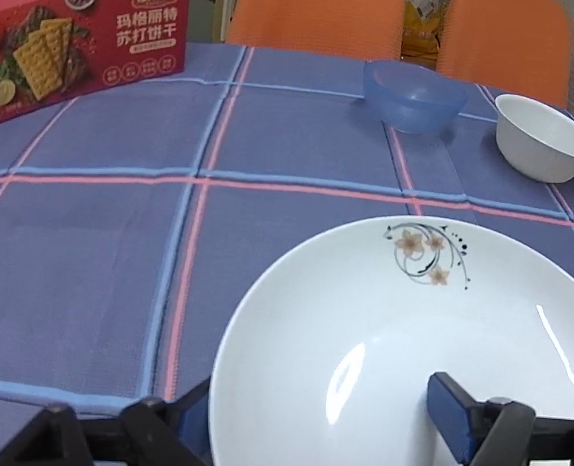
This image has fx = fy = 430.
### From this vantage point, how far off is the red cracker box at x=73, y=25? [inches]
12.7 in from the camera.

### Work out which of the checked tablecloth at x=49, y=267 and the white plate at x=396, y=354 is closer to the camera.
The white plate sits closer.

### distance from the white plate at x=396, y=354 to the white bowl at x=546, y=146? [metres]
Close to 0.253 m.

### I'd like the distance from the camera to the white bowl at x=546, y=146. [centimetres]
Estimated at 30.4 cm.

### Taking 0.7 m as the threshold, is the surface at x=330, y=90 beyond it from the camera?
No.

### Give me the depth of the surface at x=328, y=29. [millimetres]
Its depth is about 841 mm.

